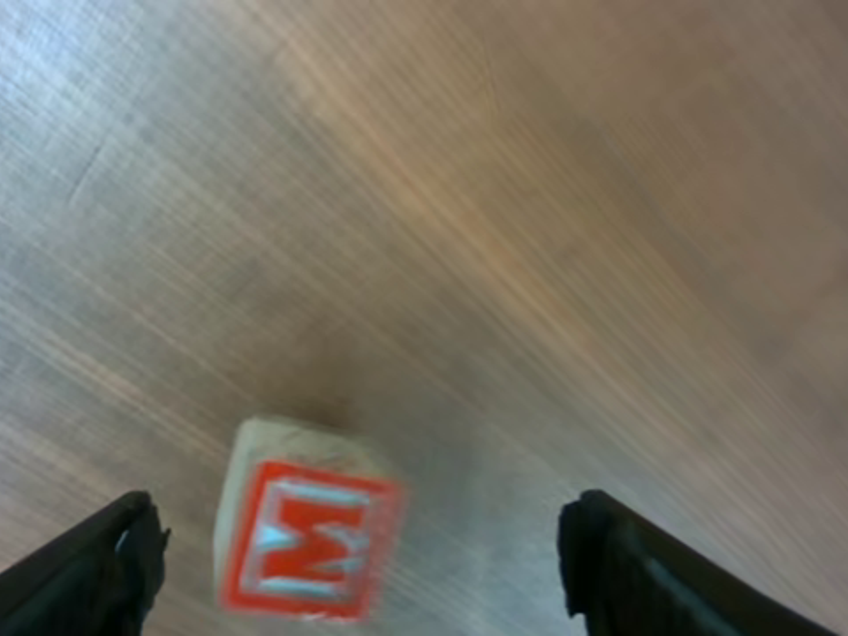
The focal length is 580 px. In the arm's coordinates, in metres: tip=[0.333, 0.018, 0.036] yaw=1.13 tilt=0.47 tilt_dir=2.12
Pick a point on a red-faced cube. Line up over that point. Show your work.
Red-faced cube: pixel (317, 536)
Spot straight below the gripper: (339, 479)
Error right in the picture ≈ -0.005 m
Error up in the picture ≈ -0.011 m
Picture right, in the arm's axes = (cos(yaw), sin(yaw)) = (cos(1.13), sin(1.13)) = (0.427, 0.904)
Picture up, in the arm's axes = (-sin(yaw), cos(yaw)) = (-0.904, 0.427)
Move = error right · picture right + error up · picture up = -0.005 · (0.427, 0.904) + (-0.011) · (-0.904, 0.427) = (0.008, -0.009) m
Target = tip + move = (0.333, 0.018) + (0.008, -0.009) = (0.341, 0.009) m
Length of the move = √(0.008² + (-0.009)²) = 0.012 m
Lined up before the move (within 0.02 m)? 0.012 < 0.02, so yes
